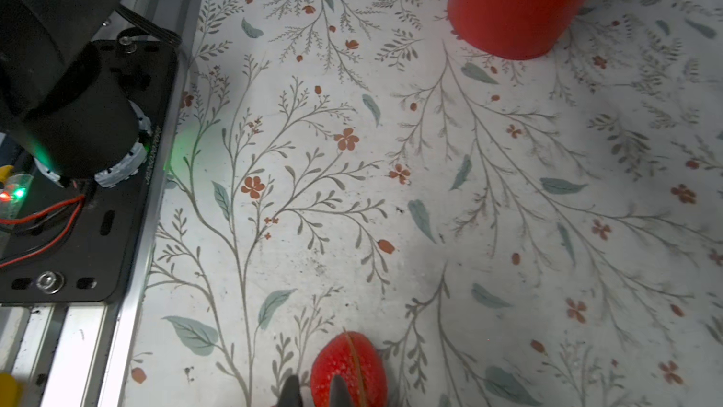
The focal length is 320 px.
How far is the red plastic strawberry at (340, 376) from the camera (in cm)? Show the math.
Physical size ≈ 3.5 cm
Edge pixels: (310, 376), (385, 376)
Size in the image = 385 − 310 = 75 px
Distance = focal length × physical size / size in the image = 320 × 3.5 / 75 = 14.9 cm
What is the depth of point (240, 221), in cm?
21.2
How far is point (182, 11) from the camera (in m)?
0.296
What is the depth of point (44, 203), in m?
0.202
